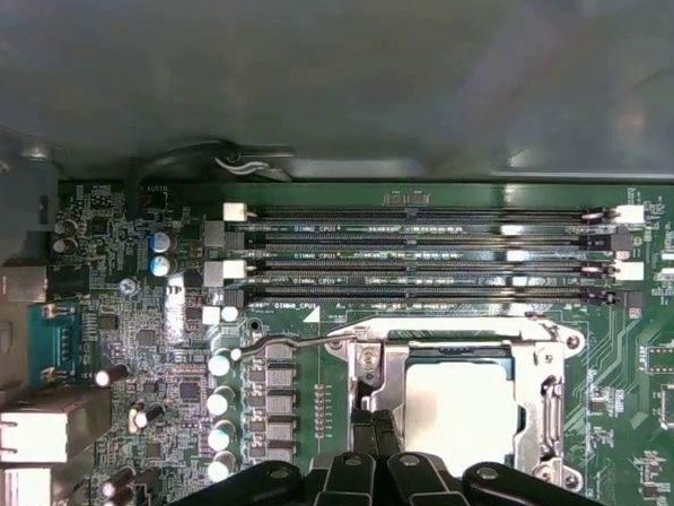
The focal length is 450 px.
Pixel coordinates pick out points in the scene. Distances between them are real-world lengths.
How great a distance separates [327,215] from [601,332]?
11.9 cm

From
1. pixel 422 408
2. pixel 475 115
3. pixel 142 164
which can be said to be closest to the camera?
pixel 475 115

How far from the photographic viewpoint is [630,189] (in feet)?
0.57

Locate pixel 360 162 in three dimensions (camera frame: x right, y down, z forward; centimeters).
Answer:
(0.8, -3.2, 15.7)

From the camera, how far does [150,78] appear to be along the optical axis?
0.279 ft

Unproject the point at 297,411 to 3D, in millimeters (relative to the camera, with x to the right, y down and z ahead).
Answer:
(-16, 63, 177)

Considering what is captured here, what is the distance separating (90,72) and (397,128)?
70 mm

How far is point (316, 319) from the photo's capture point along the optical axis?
0.18 metres

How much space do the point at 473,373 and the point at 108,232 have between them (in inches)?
6.02

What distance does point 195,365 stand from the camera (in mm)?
178

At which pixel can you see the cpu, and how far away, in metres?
(463, 411), 0.168 metres

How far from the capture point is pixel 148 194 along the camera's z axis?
0.18 metres

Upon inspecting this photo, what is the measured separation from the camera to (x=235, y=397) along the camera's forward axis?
177 millimetres

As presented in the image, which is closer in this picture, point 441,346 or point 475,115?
point 475,115

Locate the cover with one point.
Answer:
[548, 407]

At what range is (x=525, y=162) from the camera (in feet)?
0.49

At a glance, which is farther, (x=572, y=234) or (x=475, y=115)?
(x=572, y=234)

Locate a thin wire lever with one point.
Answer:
[282, 341]

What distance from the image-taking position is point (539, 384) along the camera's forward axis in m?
0.17

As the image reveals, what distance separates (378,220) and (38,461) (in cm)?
14.5
